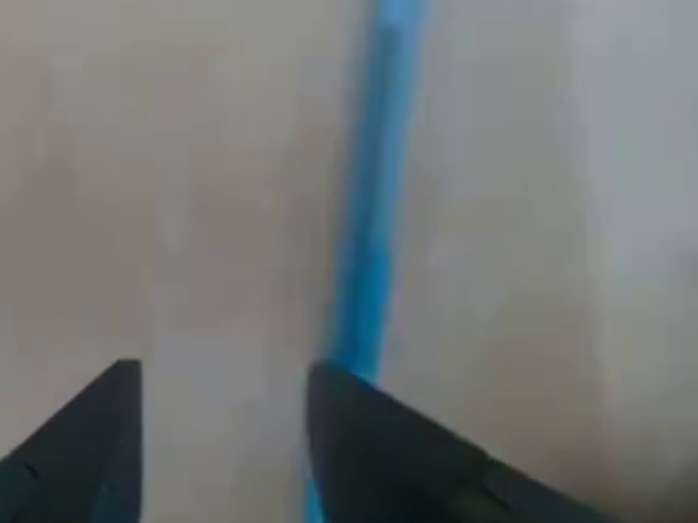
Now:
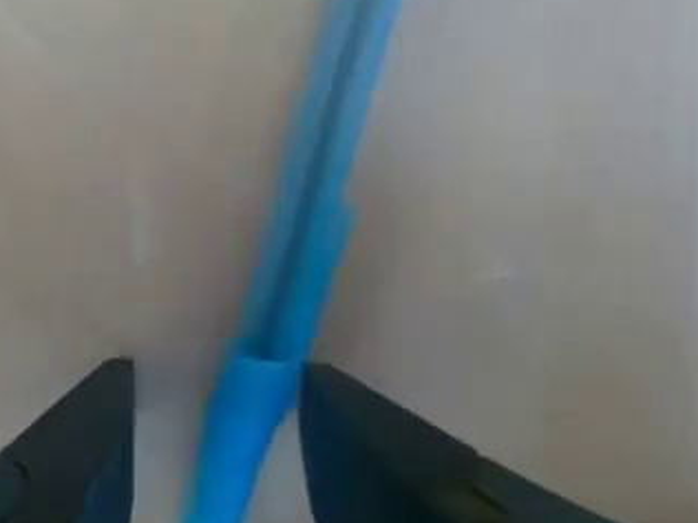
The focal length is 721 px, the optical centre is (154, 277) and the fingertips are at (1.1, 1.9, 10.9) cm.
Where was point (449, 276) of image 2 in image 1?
[412, 265]
